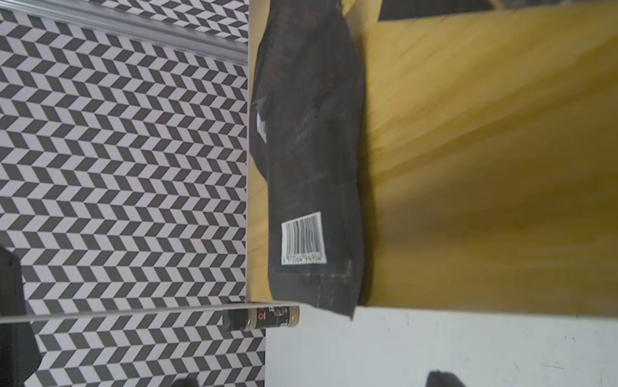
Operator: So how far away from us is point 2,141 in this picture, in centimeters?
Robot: Roughly 52 centimeters from the viewpoint.
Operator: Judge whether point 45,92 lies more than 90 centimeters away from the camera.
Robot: No.
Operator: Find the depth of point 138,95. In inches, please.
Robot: The camera is 24 inches from point 138,95.
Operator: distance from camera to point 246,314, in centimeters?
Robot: About 47 centimeters.
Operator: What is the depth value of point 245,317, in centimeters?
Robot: About 47 centimeters.
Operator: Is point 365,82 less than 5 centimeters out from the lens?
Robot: No.
